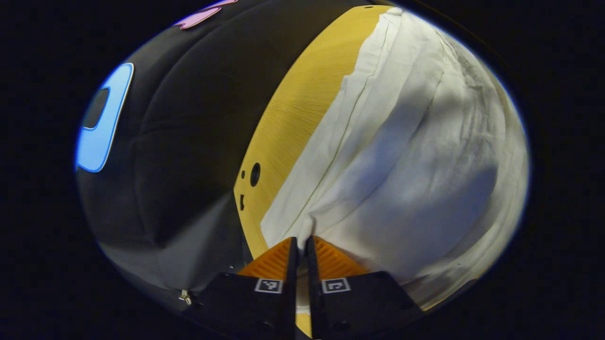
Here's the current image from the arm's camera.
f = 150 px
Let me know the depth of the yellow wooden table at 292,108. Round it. ~11 inches
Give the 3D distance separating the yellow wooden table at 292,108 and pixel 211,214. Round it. ~19 inches
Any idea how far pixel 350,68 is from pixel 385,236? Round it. ~10 inches
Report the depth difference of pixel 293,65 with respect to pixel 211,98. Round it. ~3 inches
